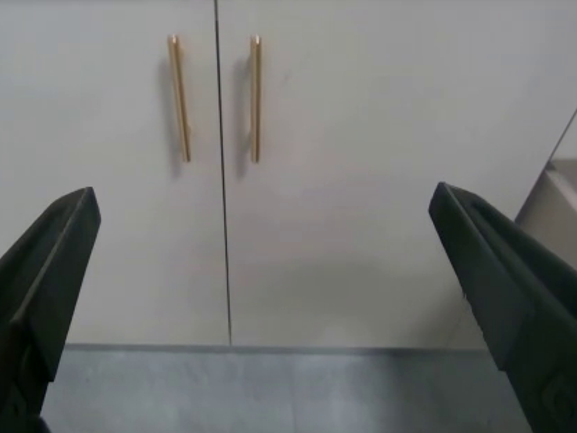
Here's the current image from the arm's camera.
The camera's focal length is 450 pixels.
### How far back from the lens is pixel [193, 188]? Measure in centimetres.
I'd say 62.5 cm.

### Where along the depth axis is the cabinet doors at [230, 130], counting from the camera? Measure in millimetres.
565 mm or so.

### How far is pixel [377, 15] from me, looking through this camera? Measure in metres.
Pixel [377, 15] sits about 0.483 m away.

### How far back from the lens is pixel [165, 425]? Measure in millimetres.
Somewhere near 891 mm.

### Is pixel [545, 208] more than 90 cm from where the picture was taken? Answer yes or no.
no

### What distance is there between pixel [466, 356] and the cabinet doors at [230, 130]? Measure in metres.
0.817 m or so.

